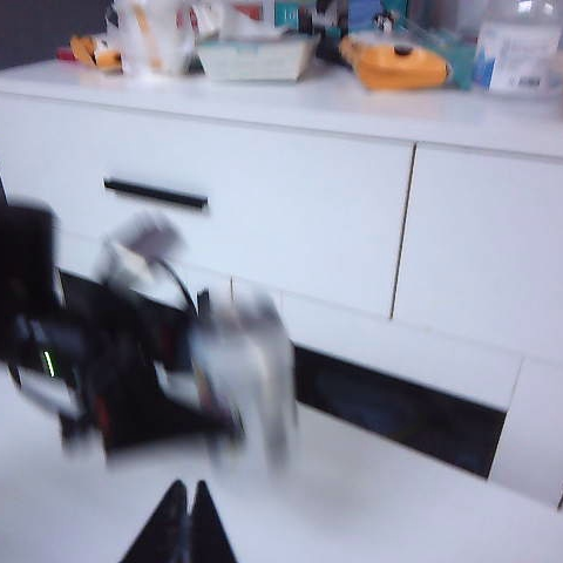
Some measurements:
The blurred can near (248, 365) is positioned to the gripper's right.
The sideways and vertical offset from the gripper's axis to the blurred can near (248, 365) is 0.5 in to the right and 5.4 in down.
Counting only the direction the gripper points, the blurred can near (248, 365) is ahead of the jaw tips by 7.5 in.
